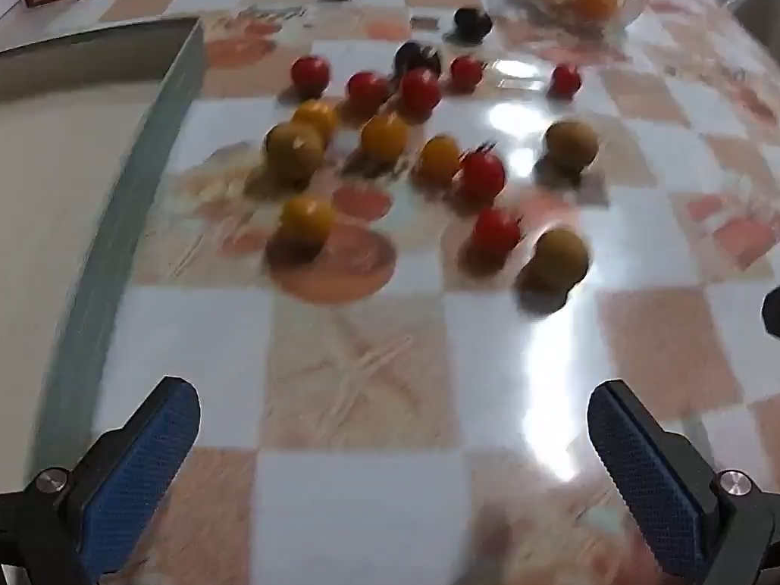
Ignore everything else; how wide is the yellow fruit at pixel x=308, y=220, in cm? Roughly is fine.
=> 2 cm.
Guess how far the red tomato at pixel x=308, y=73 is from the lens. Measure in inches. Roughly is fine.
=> 9 in.
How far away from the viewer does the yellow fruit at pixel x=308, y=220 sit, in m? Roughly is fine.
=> 0.17 m.
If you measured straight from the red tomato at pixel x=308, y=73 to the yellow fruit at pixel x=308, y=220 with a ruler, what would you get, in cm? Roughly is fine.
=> 10 cm.
